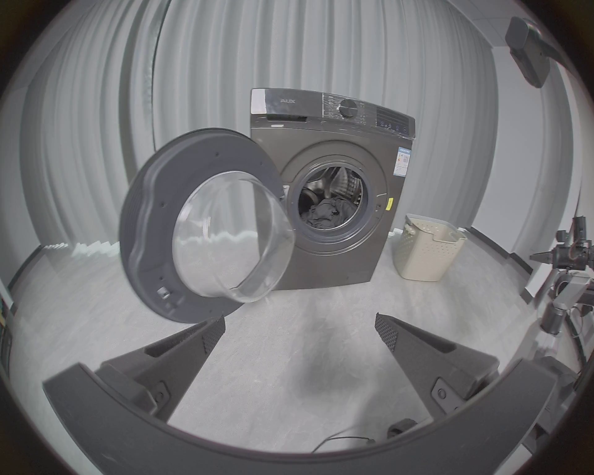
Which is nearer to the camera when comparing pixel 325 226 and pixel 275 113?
pixel 275 113

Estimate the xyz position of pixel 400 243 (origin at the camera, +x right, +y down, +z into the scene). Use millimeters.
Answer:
(692, 39, 942)

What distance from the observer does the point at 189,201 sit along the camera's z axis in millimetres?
231

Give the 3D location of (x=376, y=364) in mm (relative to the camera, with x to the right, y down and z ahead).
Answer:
(319, 500, 484)

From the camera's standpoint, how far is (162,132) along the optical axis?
0.712 metres

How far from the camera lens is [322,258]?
2.329ft

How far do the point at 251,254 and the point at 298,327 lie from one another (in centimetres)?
41.7

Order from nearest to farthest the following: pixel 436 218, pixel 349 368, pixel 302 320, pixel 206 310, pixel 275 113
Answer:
pixel 206 310, pixel 275 113, pixel 349 368, pixel 302 320, pixel 436 218

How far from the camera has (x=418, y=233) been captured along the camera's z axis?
74.7 centimetres

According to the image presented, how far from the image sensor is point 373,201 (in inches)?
23.52

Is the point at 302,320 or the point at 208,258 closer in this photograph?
the point at 208,258

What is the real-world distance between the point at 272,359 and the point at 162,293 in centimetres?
49.1

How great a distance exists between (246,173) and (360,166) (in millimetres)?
404

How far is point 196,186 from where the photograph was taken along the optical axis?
0.236 m

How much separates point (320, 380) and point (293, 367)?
0.109 m

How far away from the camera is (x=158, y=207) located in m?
0.188

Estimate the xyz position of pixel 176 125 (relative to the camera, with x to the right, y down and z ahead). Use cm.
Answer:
(-74.4, -70.5, 73.5)

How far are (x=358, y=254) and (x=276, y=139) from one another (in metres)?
0.589

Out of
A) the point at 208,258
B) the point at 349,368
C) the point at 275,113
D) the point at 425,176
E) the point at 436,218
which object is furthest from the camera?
the point at 436,218

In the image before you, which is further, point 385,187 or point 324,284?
point 324,284

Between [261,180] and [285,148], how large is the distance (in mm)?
166

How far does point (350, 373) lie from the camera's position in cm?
46.4

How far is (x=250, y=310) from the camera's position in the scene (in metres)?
0.700
